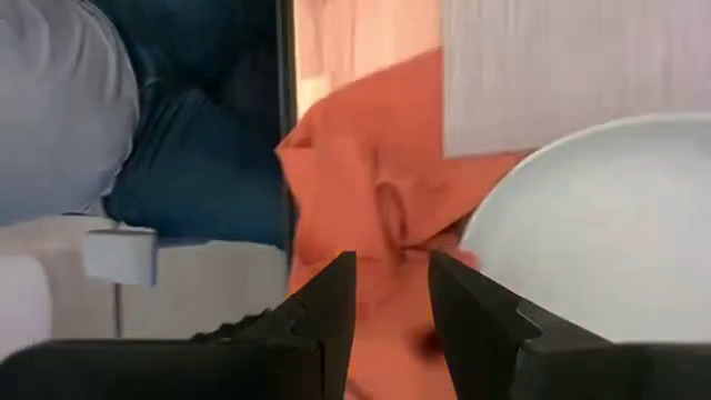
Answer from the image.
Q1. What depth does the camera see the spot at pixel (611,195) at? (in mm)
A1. Approximately 205 millimetres.

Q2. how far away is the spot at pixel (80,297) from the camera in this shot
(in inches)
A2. Roughly 88.4 inches.

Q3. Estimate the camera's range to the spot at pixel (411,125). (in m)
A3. About 0.266 metres.

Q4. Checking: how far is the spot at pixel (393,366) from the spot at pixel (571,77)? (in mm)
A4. approx 219 millimetres

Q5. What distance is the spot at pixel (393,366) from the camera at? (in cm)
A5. Around 25.0 centimetres.

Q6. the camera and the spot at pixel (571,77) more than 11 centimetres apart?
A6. yes

